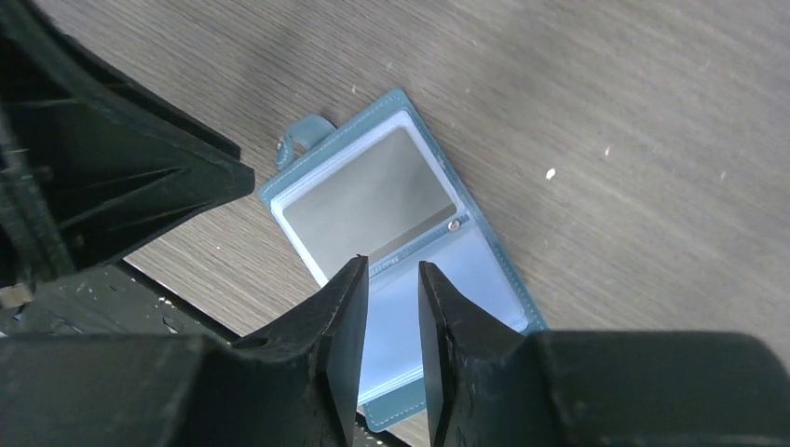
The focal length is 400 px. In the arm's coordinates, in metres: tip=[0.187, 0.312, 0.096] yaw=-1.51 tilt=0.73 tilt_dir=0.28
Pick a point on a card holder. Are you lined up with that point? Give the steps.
Card holder: at (371, 197)
Spot straight below the gripper: (417, 232)
Gap right in the image ≈ -0.026 m
Gap up in the image ≈ 0.019 m
Image right, in the arm's axes = (cos(yaw), sin(yaw)) = (cos(-1.51), sin(-1.51)) = (0.061, -0.998)
Image up, in the arm's axes = (-sin(yaw), cos(yaw)) = (0.998, 0.061)
Move = gap right × image right + gap up × image up = -0.026 × (0.061, -0.998) + 0.019 × (0.998, 0.061) = (0.017, 0.027) m
New position = tip + move = (0.187, 0.312) + (0.017, 0.027) = (0.204, 0.339) m
Distance to move = √(0.017² + 0.027²) = 0.032 m
Lined up (within 0.02 m)? 0.032 ≥ 0.02, so no
